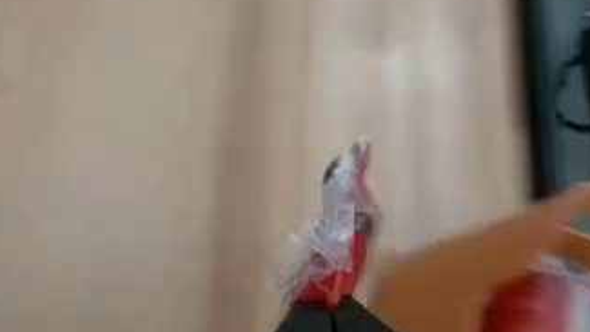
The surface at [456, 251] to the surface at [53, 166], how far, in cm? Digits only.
20.1
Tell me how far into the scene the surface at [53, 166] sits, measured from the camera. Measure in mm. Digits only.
237
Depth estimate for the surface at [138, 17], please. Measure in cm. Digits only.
28.0
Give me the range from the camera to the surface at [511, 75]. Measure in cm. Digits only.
48.2
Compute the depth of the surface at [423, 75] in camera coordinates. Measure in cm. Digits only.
40.9
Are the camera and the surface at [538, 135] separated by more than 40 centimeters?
yes
